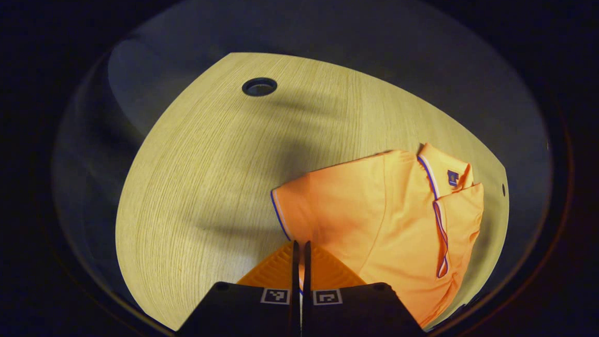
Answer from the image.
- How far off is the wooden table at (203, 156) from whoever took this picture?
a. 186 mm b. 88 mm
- a
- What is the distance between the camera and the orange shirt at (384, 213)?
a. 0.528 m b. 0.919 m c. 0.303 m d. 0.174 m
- d
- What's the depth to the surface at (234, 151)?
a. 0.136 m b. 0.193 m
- b
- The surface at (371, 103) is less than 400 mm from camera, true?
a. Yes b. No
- a
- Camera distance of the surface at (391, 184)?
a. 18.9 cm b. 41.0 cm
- a
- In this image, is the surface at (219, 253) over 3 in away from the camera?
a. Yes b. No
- a
